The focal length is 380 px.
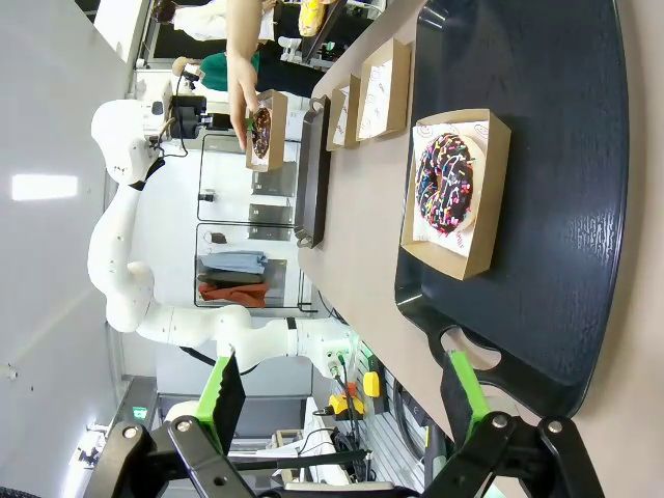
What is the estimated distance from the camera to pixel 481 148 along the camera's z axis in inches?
11.35

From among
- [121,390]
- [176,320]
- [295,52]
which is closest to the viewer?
[176,320]

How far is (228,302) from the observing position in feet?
13.755

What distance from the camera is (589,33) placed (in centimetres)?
19.1

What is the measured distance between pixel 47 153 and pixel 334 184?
2.553 meters

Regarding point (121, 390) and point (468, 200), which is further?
point (121, 390)

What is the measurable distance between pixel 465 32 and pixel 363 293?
42.9cm

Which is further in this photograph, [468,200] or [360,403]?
[360,403]

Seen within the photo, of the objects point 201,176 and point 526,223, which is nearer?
point 526,223

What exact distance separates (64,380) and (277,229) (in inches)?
108.87

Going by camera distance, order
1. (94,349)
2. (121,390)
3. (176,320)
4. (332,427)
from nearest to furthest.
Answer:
(176,320) → (332,427) → (94,349) → (121,390)

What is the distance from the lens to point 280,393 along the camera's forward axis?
428.9 cm

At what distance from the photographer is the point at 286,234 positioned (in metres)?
4.283

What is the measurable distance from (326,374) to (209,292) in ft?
11.085

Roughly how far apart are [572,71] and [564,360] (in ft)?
0.686

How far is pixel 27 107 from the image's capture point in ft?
5.618

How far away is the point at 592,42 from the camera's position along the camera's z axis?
190mm

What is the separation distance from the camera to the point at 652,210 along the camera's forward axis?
0.165 m

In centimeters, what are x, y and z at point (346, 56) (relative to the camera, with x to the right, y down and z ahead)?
(2.1, -46.5, 78.6)

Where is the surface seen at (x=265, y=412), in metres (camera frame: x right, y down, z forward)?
(-0.874, 1.878, 4.253)

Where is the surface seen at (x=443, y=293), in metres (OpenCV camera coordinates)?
(0.113, 0.038, 0.387)

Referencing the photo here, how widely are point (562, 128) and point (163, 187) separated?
170.39 inches

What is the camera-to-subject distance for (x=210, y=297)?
4.143 m
